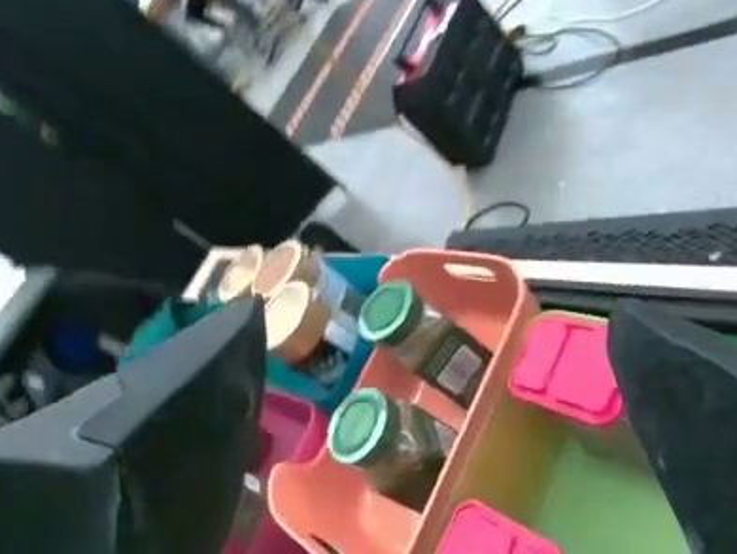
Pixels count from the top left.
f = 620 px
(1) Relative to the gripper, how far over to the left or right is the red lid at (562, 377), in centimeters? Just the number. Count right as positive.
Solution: 8
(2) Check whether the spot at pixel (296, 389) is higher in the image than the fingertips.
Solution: no
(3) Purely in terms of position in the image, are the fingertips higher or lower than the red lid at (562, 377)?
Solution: higher
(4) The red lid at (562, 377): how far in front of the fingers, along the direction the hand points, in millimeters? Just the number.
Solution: 162
